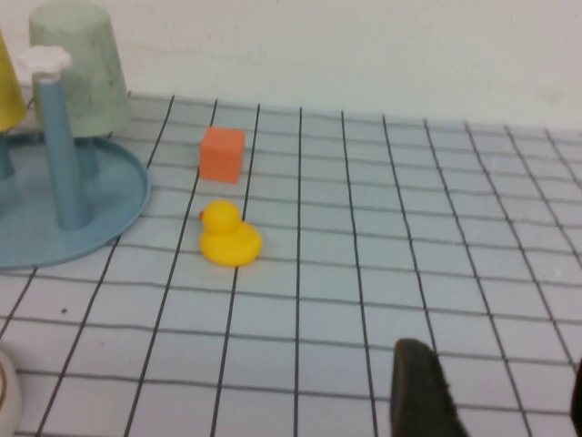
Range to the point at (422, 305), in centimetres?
43.3 cm
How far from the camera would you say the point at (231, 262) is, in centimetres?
43.6 cm
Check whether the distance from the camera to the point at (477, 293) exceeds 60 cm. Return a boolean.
false
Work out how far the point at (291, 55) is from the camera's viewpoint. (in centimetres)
63.1 cm
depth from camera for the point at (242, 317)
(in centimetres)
40.1 cm
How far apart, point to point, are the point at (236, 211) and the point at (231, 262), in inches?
1.6 in
